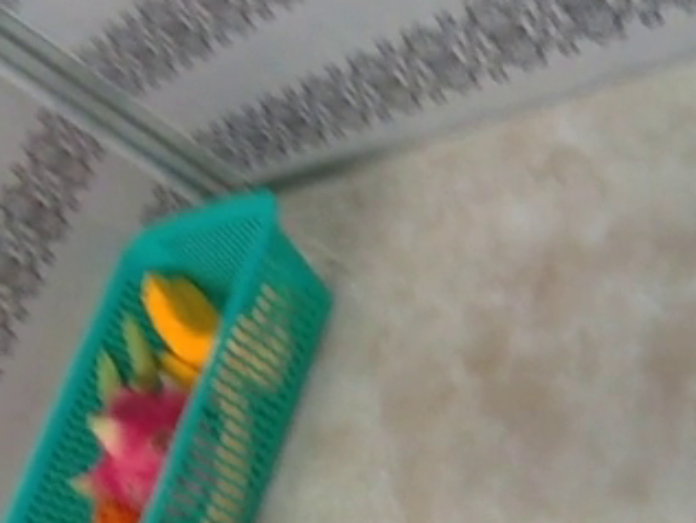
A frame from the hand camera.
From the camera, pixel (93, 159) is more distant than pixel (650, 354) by 36.8cm.
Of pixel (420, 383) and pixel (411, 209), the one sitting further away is pixel (411, 209).
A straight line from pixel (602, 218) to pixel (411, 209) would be 19.1cm long.
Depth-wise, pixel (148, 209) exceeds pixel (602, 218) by 32.2cm.
